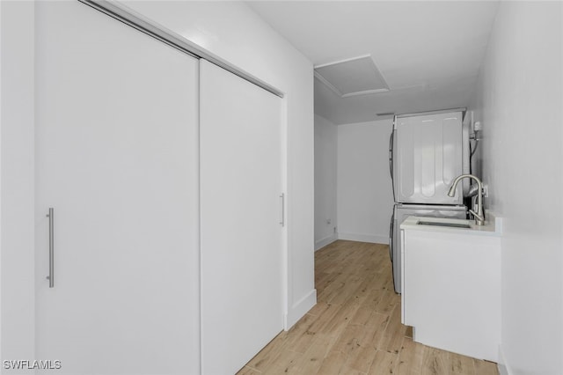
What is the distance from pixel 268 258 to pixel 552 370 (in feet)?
5.27

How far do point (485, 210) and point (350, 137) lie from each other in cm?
364

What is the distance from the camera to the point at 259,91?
2.13 metres

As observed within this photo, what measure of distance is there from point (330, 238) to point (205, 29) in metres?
4.82

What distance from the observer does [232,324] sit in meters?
1.87

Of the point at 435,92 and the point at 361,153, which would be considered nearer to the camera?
the point at 435,92

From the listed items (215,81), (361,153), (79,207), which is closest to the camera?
(79,207)

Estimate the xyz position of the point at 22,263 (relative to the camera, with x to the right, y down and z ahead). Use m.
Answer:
(-0.80, 0.24, 0.92)

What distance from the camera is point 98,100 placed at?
117 centimetres

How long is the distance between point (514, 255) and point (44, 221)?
215 centimetres

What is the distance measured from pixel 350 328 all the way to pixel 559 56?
2.21 metres

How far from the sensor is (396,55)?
106 inches

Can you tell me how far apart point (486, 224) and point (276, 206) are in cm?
169

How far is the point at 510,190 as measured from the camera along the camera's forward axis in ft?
5.49

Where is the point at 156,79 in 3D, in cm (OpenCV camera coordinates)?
(-59, -51, 140)

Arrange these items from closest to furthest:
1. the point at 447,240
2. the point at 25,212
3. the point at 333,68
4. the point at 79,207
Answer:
the point at 25,212
the point at 79,207
the point at 447,240
the point at 333,68

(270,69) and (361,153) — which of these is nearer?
(270,69)

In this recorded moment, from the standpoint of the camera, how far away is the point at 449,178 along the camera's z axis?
9.81 feet

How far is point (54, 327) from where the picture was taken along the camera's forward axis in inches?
40.9

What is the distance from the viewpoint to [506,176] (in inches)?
70.6

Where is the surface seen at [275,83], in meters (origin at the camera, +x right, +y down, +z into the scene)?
(-0.04, -0.79, 2.25)

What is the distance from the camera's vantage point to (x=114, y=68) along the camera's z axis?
123 cm

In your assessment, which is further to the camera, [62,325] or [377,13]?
[377,13]
